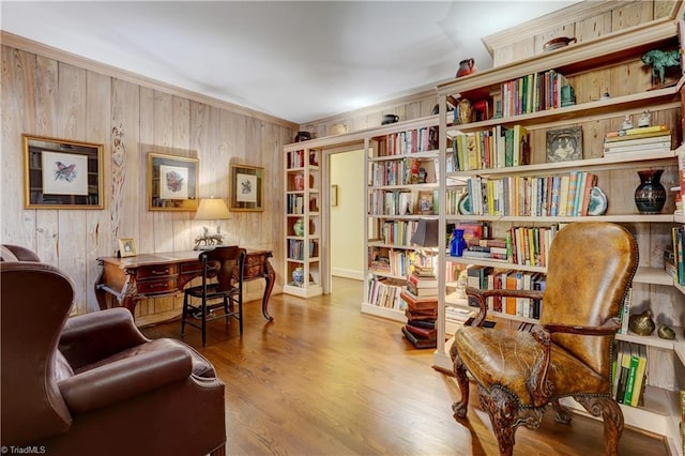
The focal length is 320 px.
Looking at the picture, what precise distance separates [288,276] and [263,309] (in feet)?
4.31

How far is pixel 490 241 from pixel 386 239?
1.47m

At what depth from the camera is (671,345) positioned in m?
1.63

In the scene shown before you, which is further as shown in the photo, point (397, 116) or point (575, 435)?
point (397, 116)

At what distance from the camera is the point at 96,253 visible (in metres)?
3.03

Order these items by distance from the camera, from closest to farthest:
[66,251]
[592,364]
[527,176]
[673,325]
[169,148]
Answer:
[592,364]
[673,325]
[527,176]
[66,251]
[169,148]

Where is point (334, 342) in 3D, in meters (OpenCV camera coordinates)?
(-0.07, 1.04, 2.97)

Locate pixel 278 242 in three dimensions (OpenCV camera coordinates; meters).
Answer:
(-0.93, 0.21, 4.71)

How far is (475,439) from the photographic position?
1689 mm

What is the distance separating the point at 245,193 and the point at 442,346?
9.83ft

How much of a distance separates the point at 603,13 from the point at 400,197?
209 cm

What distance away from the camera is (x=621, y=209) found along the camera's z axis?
2.00 meters

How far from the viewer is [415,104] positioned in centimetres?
377

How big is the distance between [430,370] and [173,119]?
3.54 meters

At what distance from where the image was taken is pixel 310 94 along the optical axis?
3.72 meters

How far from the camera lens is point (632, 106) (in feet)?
6.18

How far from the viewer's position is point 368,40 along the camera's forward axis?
2576 mm

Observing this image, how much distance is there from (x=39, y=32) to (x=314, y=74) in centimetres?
217

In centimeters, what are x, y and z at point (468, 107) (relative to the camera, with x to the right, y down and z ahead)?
(94, -90, 242)

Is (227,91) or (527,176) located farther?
(227,91)

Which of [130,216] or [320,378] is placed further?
[130,216]

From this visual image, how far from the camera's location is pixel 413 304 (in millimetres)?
3021

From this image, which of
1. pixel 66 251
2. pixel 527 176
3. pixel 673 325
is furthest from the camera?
pixel 66 251
